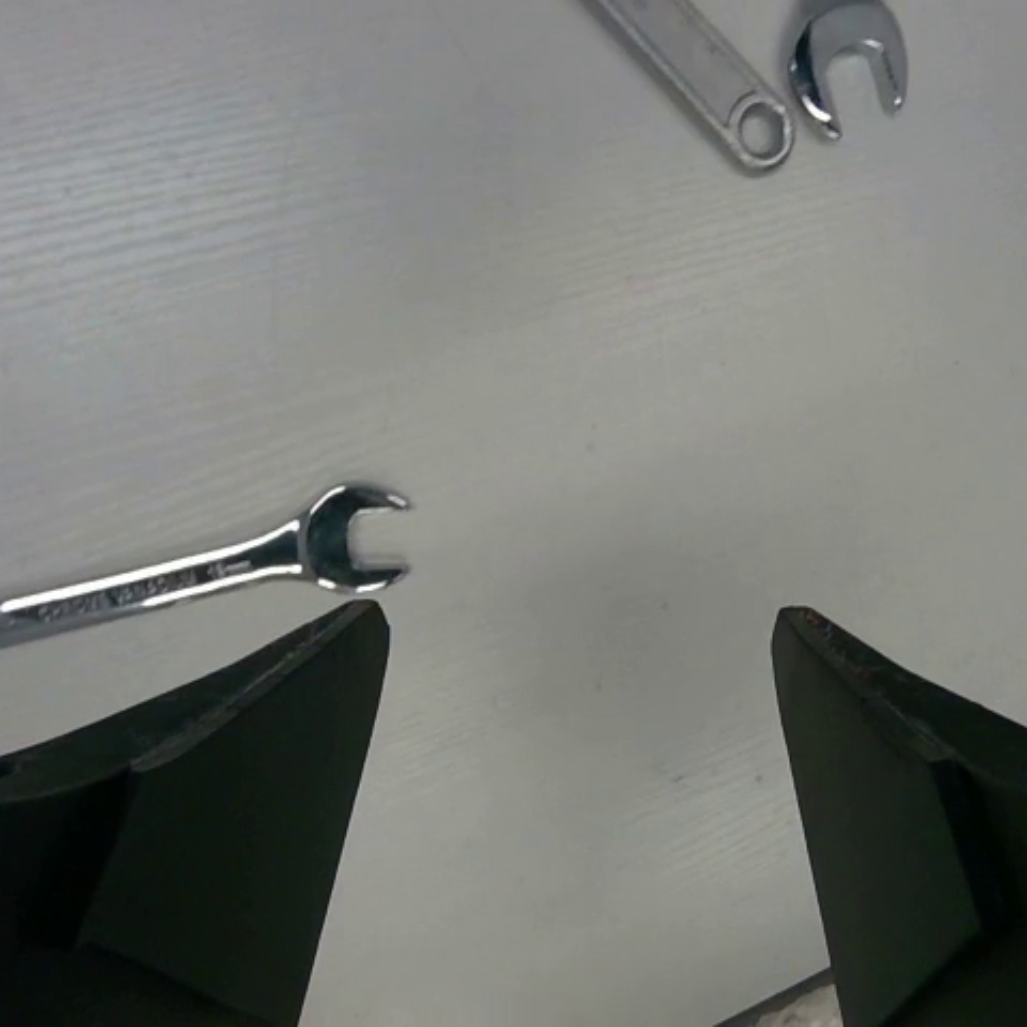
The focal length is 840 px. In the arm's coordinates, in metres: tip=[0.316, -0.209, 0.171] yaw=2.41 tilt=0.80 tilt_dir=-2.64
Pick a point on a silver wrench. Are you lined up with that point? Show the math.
Silver wrench: pixel (687, 52)
Spot straight below the gripper: (457, 516)
Gap right in the picture: about 0.077 m
Gap up in the picture: about 0.157 m
Picture right, in the arm's axes = (cos(yaw), sin(yaw)) = (cos(2.41), sin(2.41)) = (-0.744, 0.668)
Picture up, in the arm's axes = (-sin(yaw), cos(yaw)) = (-0.668, -0.744)
Move = gap right * picture right + gap up * picture up = 0.077 * (-0.744, 0.668) + 0.157 * (-0.668, -0.744) = (-0.162, -0.065) m
Goal = tip + move = (0.316, -0.209) + (-0.162, -0.065) = (0.154, -0.274) m
Distance to move = sqrt((-0.162)^2 + (-0.065)^2) = 0.175 m
Lined up (within 0.02 m)? 0.175 >= 0.02, so no
